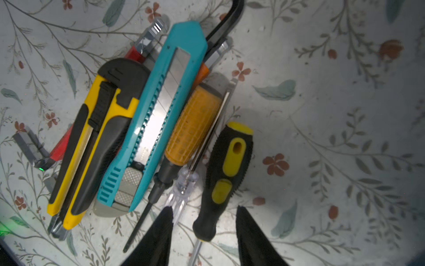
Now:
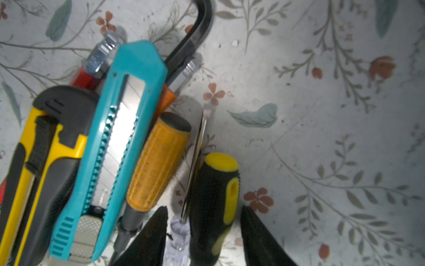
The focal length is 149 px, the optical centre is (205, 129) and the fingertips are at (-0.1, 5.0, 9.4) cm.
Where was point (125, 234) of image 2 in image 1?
[160, 186]
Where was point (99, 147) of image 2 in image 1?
[148, 108]
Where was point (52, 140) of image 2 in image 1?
[111, 101]
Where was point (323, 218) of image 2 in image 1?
[333, 182]
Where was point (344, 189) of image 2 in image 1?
[353, 156]
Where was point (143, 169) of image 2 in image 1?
[183, 127]
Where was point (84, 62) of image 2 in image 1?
[134, 43]
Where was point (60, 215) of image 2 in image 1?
[110, 165]
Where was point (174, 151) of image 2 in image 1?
[208, 113]
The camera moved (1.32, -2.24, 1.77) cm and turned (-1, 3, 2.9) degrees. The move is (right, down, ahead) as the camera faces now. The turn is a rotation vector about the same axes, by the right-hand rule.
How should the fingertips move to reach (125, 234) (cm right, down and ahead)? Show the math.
Same point in image 1: (160, 186)
Lens distortion: small
With the camera's turn undone = (160, 186) rotated by (1, -3, -2.9) degrees = (155, 186)
Parallax in y = 186 − 234 = -48 px
Pixels from centre = 186 − 129 = 57 px
Depth = (focal length × move down − pixels from centre × move ahead) ÷ parallax = (149 × (-2.24) − 57 × 1.77) ÷ (-48) = (-333.76 − 100.89) ÷ (-48) = -434.65 ÷ (-48) = 9.1 cm
Right of the camera ≈ -4.8 cm
Down from the camera ≈ 6.0 cm
From the fingertips = (right, down, depth) − fingertips = (-4.8, 6.0, 9.1) − (-0.1, 5.0, 9.4) = (-4.7, 1.0, -0.3) cm
Would the fingertips close on that exact spot? maybe
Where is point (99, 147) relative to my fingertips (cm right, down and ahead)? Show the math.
Same point in image 1: (148, 108)
Lens distortion: small
With the camera's turn undone = (148, 108) rotated by (1, -3, -2.9) degrees = (138, 108)
Parallax in x = 138 − 99 = 39 px
Pixels from centre = 138 − 205 = -67 px
Depth = (focal length × move right − pixels from centre × move ahead) ÷ parallax = (149 × 1.32 − (-67) × 1.77) ÷ 39 = (196.68 − (-118.59)) ÷ 39 = 315.27 ÷ 39 = 8.1 cm
Right of the camera = (x − centre x) × depth ÷ focal length = (99 − 205) × 8.1 ÷ 149 = -5.8 cm
Down from the camera = (y − centre y) × depth ÷ focal length = (147 − 129) × 8.1 ÷ 149 = 1.0 cm
From the fingertips = (right, down, depth) − fingertips = (-5.8, 1.0, 8.1) − (-0.1, 5.0, 9.4) = (-5.7, -4.0, -1.3) cm
Would the fingertips close on that exact spot? no
